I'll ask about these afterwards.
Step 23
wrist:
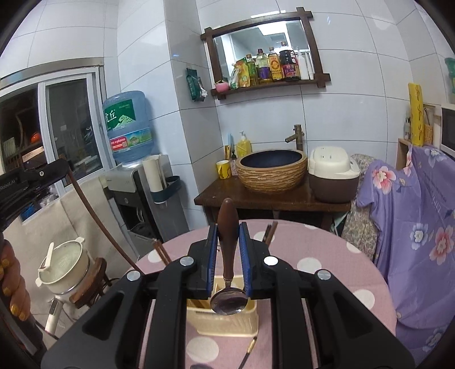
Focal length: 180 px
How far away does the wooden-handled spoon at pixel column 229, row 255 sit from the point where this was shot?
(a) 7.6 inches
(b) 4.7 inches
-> b
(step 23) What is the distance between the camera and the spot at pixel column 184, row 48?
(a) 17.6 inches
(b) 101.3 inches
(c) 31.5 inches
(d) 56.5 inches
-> c
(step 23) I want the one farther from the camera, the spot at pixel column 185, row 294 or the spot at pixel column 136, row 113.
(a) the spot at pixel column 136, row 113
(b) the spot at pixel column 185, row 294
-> a
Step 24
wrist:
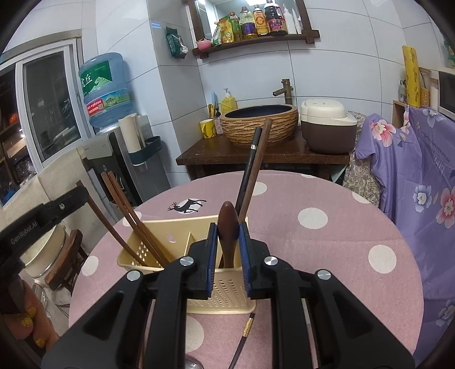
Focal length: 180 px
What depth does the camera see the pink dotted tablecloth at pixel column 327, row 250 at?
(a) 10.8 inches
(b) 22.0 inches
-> a
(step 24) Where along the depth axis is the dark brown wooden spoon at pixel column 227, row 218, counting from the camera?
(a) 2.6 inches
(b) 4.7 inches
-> b
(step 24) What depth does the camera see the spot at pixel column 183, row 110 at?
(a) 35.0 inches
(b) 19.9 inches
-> a
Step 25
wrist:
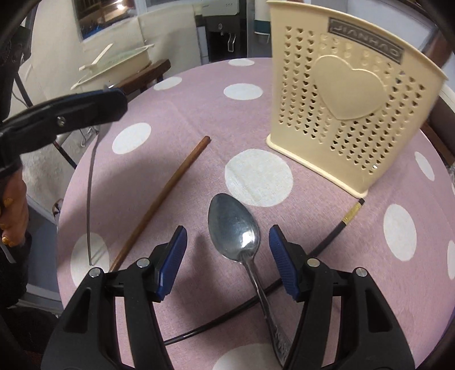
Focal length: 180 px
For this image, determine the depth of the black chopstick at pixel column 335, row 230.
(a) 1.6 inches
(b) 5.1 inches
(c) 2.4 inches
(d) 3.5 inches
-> b
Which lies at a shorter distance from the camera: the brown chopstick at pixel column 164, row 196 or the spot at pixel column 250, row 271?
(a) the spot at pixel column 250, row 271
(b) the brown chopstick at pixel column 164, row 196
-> a
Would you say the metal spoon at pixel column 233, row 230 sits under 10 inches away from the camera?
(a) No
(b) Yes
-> b
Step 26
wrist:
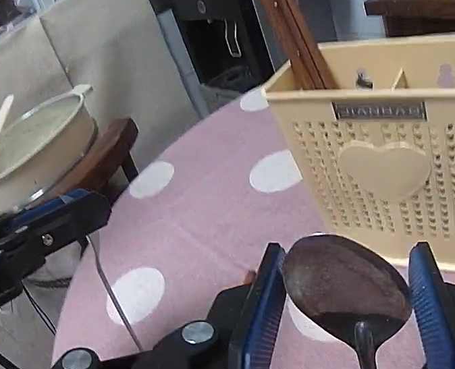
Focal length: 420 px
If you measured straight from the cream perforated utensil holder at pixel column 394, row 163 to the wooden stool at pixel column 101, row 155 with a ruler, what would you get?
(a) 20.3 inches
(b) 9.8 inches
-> a
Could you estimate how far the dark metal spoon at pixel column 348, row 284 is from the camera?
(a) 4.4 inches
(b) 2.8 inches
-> a
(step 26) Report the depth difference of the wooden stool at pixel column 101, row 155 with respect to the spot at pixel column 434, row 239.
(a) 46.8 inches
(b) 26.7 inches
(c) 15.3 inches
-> c
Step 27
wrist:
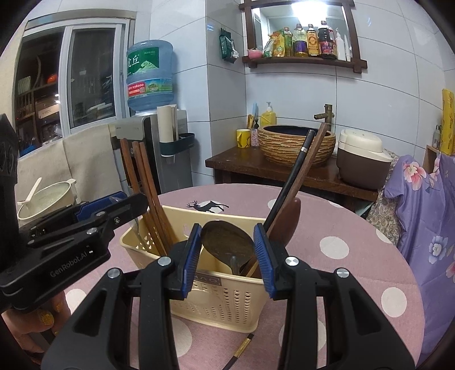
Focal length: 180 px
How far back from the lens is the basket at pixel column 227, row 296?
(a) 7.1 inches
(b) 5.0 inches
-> b
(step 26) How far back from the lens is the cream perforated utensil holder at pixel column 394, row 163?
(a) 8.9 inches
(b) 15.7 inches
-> a
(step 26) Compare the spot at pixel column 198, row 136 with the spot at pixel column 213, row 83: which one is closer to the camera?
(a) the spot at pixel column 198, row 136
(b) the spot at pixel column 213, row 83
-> a
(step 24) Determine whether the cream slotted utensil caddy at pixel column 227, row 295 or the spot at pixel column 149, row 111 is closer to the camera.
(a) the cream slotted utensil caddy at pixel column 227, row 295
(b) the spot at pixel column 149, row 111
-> a
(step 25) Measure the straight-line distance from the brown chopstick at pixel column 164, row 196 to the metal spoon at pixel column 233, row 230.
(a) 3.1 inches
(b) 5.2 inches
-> a
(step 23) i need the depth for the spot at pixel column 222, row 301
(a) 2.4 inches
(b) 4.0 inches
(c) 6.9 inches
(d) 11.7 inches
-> b
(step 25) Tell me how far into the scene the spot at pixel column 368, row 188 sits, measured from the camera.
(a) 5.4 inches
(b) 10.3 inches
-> a
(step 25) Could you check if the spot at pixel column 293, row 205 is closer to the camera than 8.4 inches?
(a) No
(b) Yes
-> b
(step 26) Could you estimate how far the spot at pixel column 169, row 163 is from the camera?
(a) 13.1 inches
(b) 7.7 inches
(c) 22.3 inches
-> c
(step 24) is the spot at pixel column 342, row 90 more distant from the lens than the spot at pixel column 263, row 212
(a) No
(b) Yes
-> b
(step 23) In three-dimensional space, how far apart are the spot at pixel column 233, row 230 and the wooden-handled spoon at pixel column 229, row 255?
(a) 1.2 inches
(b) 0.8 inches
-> b
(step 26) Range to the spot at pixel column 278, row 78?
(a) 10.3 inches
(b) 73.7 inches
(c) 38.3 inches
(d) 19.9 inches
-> a
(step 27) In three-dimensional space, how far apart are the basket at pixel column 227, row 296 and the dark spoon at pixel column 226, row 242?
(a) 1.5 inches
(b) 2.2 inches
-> b
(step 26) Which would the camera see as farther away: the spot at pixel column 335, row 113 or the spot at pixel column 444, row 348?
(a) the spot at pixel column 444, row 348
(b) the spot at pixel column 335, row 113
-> b
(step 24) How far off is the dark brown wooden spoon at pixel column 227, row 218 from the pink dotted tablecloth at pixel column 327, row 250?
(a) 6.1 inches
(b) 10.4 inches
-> b
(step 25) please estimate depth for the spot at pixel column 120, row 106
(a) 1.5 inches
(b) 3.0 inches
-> b
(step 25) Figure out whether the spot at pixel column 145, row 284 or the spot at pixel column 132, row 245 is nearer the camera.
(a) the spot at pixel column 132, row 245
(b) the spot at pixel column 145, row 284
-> b
